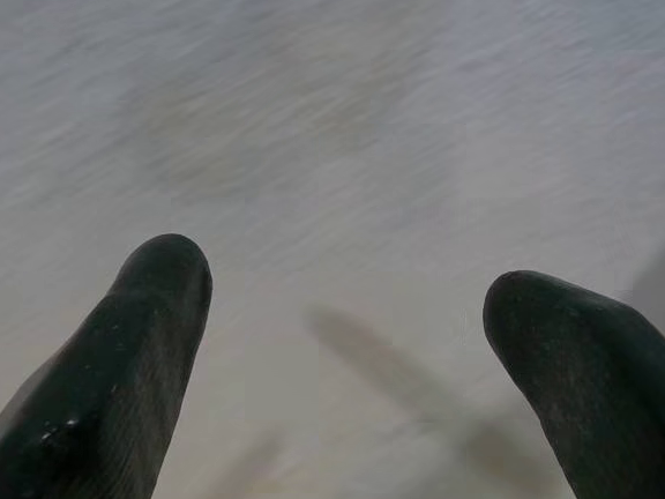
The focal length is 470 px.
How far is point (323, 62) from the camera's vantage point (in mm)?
110

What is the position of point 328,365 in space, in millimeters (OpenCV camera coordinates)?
(-2, 45, 180)

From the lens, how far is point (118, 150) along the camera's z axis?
0.112 m

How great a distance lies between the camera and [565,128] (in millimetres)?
133

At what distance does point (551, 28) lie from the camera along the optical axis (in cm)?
11.4

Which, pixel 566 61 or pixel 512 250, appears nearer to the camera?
pixel 566 61

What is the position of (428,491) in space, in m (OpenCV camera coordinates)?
(0.054, 0.135, 0.261)

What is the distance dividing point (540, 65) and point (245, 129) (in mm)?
77

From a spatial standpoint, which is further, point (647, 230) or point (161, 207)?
point (647, 230)

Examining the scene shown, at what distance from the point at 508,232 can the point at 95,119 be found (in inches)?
4.88

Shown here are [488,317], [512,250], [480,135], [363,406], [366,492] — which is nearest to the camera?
[488,317]

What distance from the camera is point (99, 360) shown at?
0.060 meters

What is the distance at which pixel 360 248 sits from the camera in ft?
0.485

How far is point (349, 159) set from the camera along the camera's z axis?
127mm

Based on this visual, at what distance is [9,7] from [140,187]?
4.5 cm

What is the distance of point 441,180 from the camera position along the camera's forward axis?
0.137 m

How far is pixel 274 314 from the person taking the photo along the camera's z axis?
0.159 metres

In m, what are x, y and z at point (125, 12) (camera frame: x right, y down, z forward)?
(-0.043, -0.049, 0.095)

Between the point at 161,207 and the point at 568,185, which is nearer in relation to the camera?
the point at 161,207

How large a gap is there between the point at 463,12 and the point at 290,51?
41mm

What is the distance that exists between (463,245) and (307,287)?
53mm

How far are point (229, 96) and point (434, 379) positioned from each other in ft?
0.469

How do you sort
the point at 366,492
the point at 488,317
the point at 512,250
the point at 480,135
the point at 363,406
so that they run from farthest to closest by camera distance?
1. the point at 366,492
2. the point at 363,406
3. the point at 512,250
4. the point at 480,135
5. the point at 488,317
